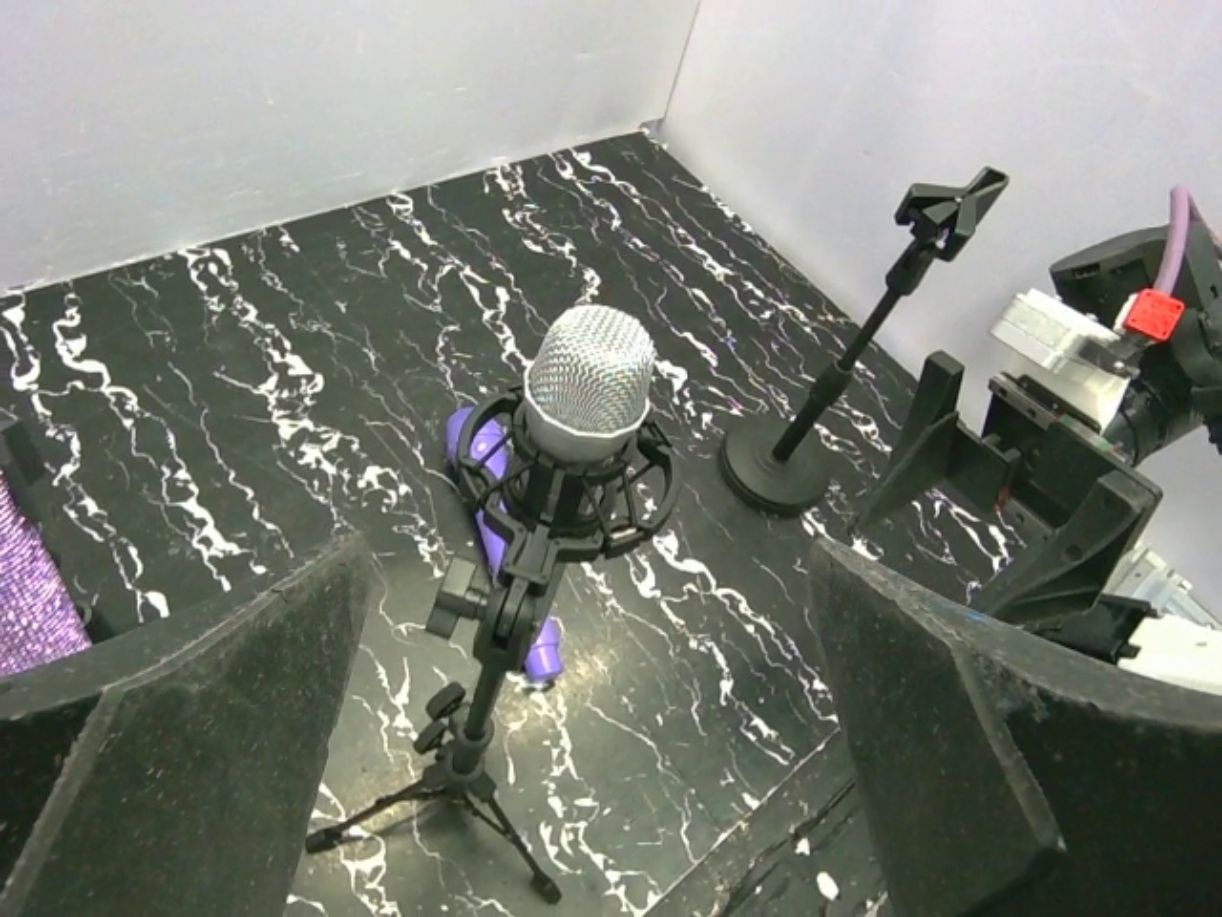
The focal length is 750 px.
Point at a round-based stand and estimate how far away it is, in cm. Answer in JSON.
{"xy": [783, 488], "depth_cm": 69.5}
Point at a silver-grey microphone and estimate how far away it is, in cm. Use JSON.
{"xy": [592, 371], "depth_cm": 26.4}
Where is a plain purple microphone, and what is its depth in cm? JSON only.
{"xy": [545, 667], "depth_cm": 54.0}
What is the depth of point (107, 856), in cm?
7.0
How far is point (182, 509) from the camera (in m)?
0.574
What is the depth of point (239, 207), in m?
0.730
